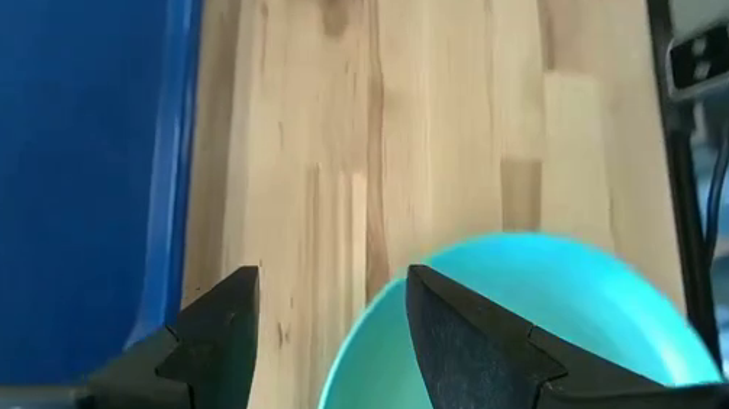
(1) Which half of the picture would contain the part of the mint-green plate at (555,280), left or right, after a flip that keeps the left and right edges where they are?
Solution: right
(2) Scanning sideways across the image, starting from which edge, left or right, would the mint-green plate at (555,280) turn up sooner?
Solution: right
